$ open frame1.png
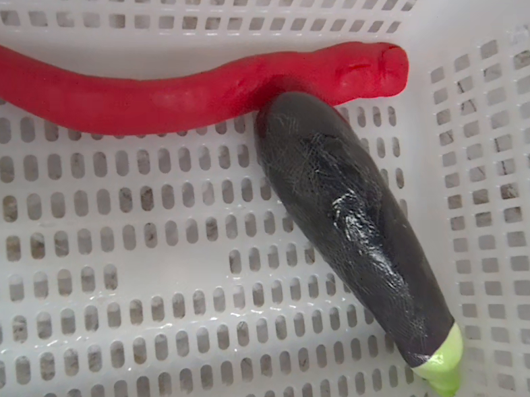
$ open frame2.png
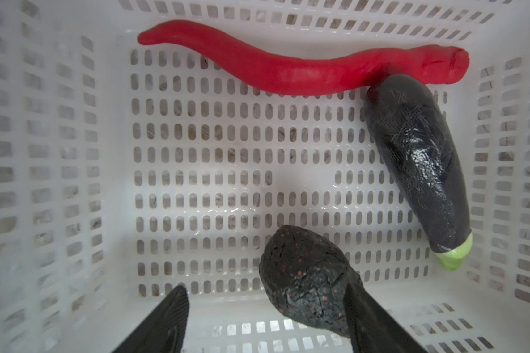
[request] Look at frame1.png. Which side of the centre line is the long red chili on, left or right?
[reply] left
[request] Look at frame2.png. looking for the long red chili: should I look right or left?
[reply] right
